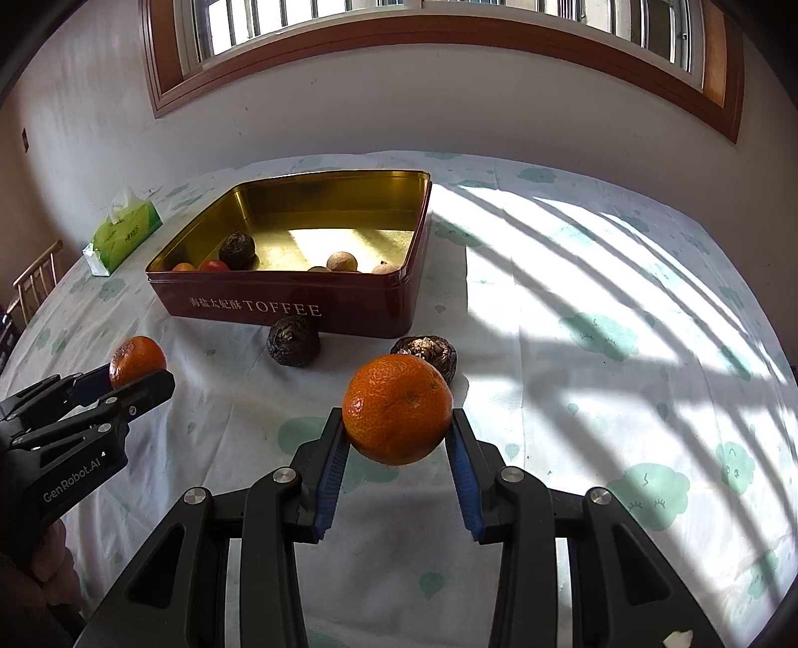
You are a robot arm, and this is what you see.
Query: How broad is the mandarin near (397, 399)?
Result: about 38 millimetres
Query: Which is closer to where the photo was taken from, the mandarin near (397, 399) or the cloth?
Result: the mandarin
